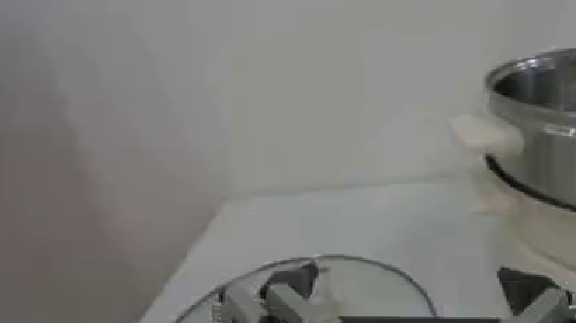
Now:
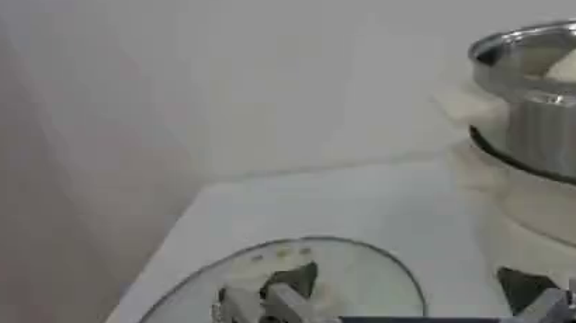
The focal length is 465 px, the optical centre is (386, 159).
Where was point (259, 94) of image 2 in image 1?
[281, 114]
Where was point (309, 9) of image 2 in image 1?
[331, 33]
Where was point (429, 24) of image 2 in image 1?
[447, 48]
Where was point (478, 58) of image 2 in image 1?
[495, 86]
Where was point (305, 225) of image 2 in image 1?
[323, 243]
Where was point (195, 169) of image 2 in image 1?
[218, 185]
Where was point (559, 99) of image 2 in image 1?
[573, 131]
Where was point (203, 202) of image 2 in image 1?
[224, 218]
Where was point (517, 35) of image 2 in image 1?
[532, 63]
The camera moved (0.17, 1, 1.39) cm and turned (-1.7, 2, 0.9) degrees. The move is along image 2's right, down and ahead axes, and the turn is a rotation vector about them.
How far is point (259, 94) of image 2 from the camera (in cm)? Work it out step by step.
Match in image 1: (281, 114)
Lens distortion: small
Corrected for the turn = (281, 114) rotated by (1.7, -2, -0.9) degrees = (263, 101)
Parallax in y = 101 - 94 = 7 px, too small to triangulate
Estimated depth ~ 71.7 cm
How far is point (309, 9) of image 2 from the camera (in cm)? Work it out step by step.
Match in image 1: (331, 33)
Lens distortion: small
Corrected for the turn = (331, 33) rotated by (1.7, -2, -0.9) degrees = (312, 18)
Parallax in y = 18 - 9 = 9 px, too small to triangulate
Estimated depth ~ 66.5 cm
